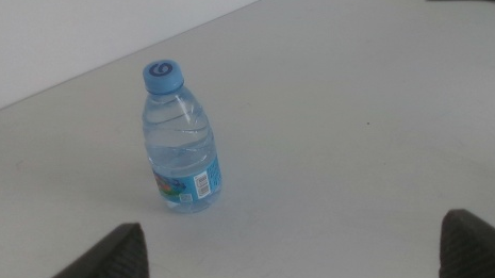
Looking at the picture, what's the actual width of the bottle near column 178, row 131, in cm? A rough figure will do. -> About 6 centimeters, judging by the image.
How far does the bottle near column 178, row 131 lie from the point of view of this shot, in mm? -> That's 421 millimeters.
